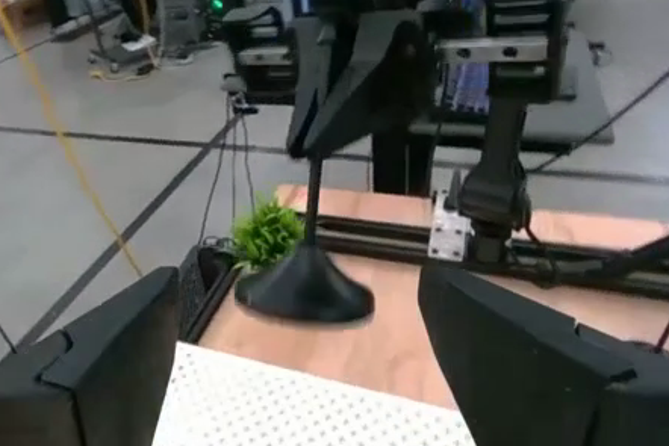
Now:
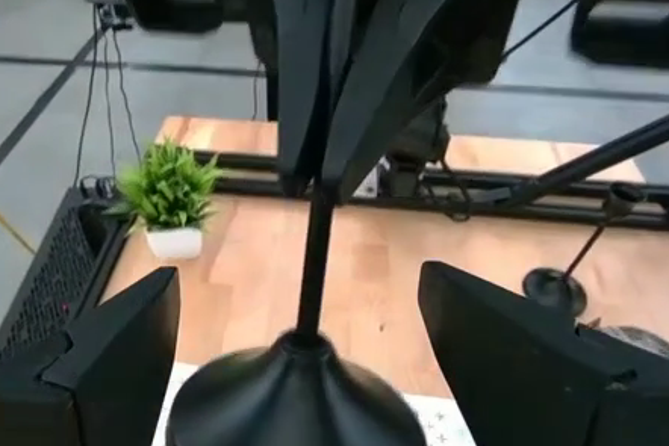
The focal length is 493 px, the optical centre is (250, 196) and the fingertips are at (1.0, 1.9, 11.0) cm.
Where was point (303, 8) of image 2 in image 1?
[308, 80]
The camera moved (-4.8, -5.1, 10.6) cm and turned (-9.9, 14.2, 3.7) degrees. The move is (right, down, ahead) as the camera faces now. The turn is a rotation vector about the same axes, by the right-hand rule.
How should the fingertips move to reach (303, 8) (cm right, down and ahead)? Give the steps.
Same point in image 1: (308, 80)
Lens distortion: small
Corrected for the turn = (308, 80) rotated by (9.9, -14.2, -3.7) degrees = (174, -15)
Parallax in x = 174 - 303 = -129 px
Pixels from centre = 174 - 250 = -76 px
Depth = (focal length * move right - pixels from centre * move ahead) / parallax = (493 * (-4.8) - (-76) * 10.6) / (-129) = (-2366.4 - (-805.6)) / (-129) = -1560.8 / (-129) = 12.1 cm
Right of the camera = (x - centre x) * depth / focal length = (303 - 250) * 12.1 / 493 = 1.3 cm
Down from the camera = (y - centre y) * depth / focal length = (8 - 196) * 12.1 / 493 = -4.6 cm
Offset = (right, down, depth) - fingertips = (1.3, -4.6, 12.1) - (1.0, 1.9, 11.0) = (0.3, -6.5, 1.1) cm
Is that point where the fingertips would close? no
